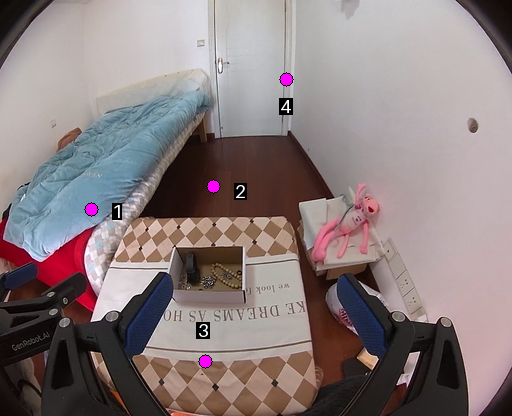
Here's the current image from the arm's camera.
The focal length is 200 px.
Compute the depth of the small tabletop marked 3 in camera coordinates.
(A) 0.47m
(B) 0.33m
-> (B) 0.33m
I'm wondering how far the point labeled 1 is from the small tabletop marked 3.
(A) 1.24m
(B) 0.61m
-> (B) 0.61m
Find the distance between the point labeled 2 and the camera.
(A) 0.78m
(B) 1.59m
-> (B) 1.59m
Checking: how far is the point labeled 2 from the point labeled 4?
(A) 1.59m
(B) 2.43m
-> (A) 1.59m
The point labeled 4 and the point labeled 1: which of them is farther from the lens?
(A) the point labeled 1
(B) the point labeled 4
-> (B) the point labeled 4
